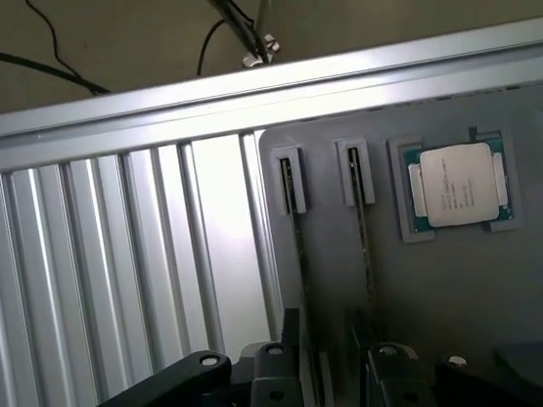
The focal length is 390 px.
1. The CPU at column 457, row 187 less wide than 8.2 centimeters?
yep
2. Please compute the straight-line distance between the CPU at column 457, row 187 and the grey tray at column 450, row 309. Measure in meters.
0.072 meters
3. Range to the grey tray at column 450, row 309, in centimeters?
21.9 centimeters
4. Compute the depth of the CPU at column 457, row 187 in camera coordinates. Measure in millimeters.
204 millimeters
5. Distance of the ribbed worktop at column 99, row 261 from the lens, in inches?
9.8 inches
